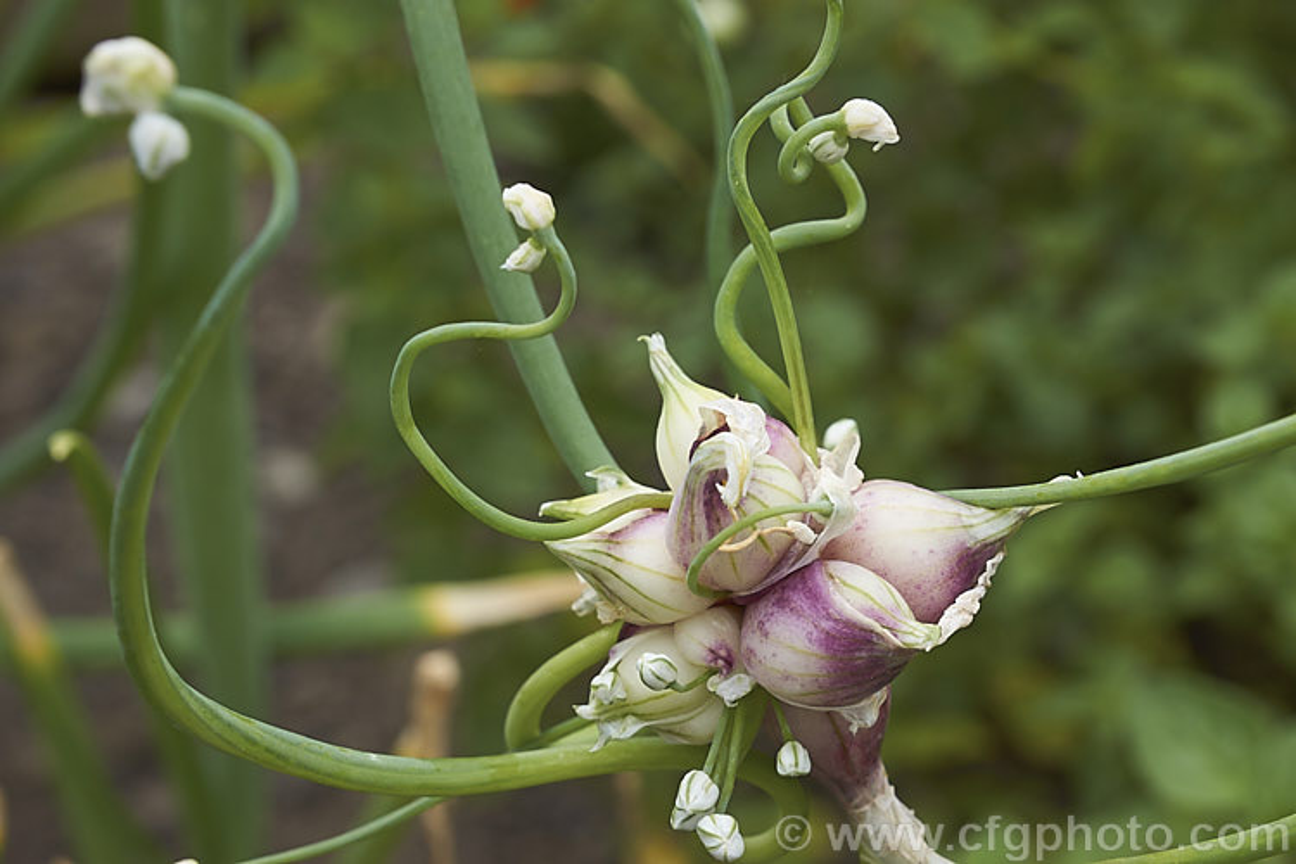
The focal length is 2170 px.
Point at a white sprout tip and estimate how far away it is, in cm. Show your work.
Position in the image: (125, 76)
Edges: (82, 90), (175, 64)
Apparent size = sqrt((175 - 82)^2 + (90 - 64)^2) = 97 px
True size ≈ 1.0 cm
Depth = focal length * true size / apparent size = 2170 * 1.0 / 97 = 22.4 cm
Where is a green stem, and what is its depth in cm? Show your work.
Position in the image: (781, 244)
Edges: (743, 372), (809, 109)
Apparent size = sqrt((809 - 743)^2 + (372 - 109)^2) = 271 px
True size ≈ 3.2 cm
Depth = focal length * true size / apparent size = 2170 * 3.2 / 271 = 25.6 cm
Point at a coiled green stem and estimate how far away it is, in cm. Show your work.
Position in the image: (498, 334)
Edges: (522, 538), (536, 234)
Apparent size = sqrt((536 - 522)^2 + (538 - 234)^2) = 304 px
True size ≈ 3.3 cm
Depth = focal length * true size / apparent size = 2170 * 3.3 / 304 = 23.6 cm
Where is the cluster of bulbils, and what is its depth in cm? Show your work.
Position in the image: (769, 593)
Edges: (598, 474), (930, 852)
Apparent size = sqrt((930 - 598)^2 + (852 - 474)^2) = 503 px
True size ≈ 5.6 cm
Depth = focal length * true size / apparent size = 2170 * 5.6 / 503 = 24.2 cm
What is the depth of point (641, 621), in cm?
25.1
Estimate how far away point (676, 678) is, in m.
0.241
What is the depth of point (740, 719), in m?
0.246
